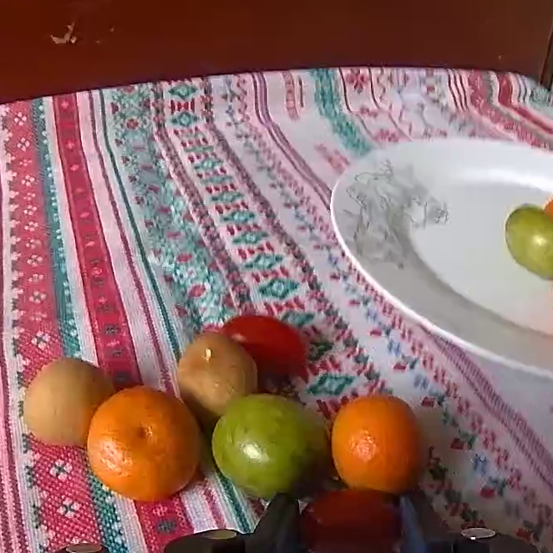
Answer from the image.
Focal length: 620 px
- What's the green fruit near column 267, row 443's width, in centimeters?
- 2.9 centimeters, roughly.
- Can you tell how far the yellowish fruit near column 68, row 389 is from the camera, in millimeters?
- 170 millimeters.
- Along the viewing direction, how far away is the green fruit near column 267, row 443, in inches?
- Estimated at 6.4 inches.
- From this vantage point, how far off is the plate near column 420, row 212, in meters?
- Somewhere near 0.298 meters.
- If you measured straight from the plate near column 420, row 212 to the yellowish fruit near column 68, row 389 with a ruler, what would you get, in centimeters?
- It comes to 19.1 centimeters.
